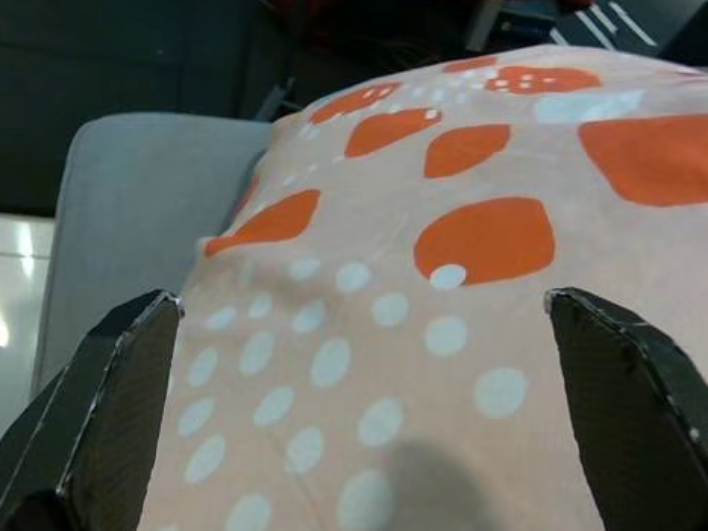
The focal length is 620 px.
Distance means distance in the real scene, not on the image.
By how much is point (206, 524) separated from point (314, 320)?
0.068 m

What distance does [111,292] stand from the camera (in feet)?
1.488

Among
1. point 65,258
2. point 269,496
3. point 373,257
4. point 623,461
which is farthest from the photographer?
point 65,258

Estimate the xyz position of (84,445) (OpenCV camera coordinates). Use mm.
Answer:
(-32, 21, 73)

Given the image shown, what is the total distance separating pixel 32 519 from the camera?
0.067 metres

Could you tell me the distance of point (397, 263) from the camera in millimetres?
200

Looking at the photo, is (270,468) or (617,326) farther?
(270,468)

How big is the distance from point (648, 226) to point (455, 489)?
3.40 inches

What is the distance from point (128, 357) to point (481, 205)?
0.140 m

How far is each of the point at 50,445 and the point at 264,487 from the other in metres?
0.095

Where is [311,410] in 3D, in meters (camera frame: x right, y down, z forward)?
(-0.012, 0.040, 0.171)

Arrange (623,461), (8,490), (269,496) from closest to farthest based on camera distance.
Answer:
1. (8,490)
2. (623,461)
3. (269,496)

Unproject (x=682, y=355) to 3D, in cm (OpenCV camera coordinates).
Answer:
(4.5, 1.2, 8.8)

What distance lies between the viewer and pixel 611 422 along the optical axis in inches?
3.64

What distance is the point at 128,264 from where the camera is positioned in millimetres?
475

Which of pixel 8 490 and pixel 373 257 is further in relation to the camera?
pixel 373 257

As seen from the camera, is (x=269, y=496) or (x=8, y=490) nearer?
(x=8, y=490)

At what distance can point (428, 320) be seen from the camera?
0.174 meters

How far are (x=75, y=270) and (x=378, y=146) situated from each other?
12.36 inches

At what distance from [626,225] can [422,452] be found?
8.3 cm

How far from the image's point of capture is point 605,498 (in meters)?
0.093

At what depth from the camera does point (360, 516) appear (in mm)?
144

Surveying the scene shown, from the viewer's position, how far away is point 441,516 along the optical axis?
13.8 cm
